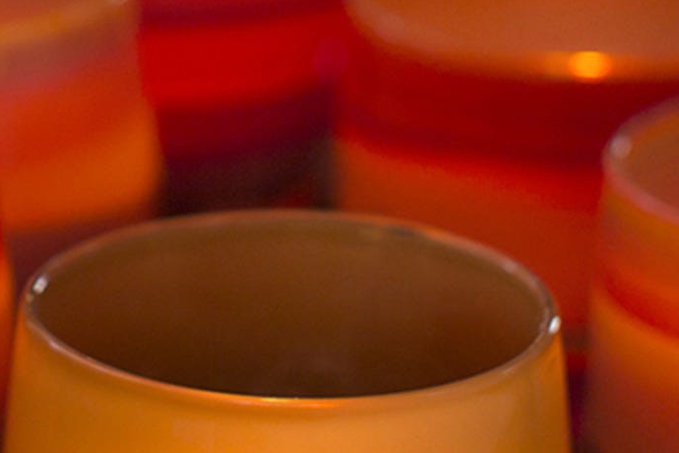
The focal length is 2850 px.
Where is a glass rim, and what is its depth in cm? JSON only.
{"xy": [302, 222], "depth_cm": 44.0}
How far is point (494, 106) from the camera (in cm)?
50.2
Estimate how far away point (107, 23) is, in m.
0.50
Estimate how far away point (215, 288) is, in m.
0.44
